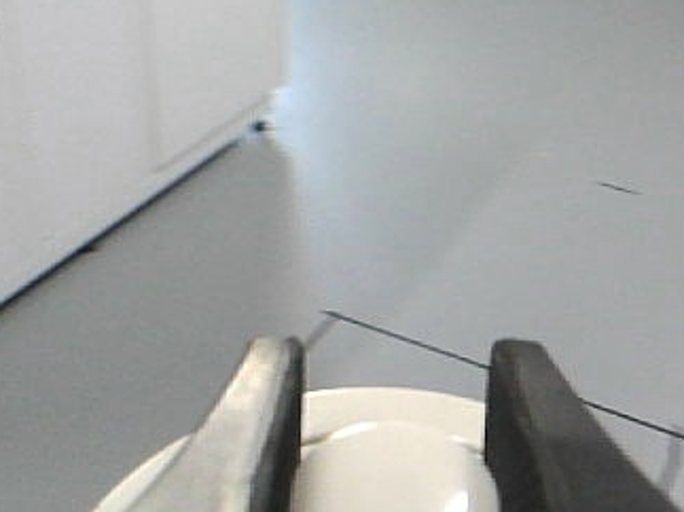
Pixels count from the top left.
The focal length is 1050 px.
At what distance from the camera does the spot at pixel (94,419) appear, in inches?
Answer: Somewhere near 64.8 in.
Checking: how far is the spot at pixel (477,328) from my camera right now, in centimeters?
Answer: Looks like 186.4 cm.
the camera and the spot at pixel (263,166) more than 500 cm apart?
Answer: no
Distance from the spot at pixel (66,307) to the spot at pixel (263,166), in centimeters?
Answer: Close to 63.1 cm.
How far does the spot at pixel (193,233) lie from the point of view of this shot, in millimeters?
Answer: Close to 2106 mm.
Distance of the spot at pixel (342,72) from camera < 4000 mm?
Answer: yes
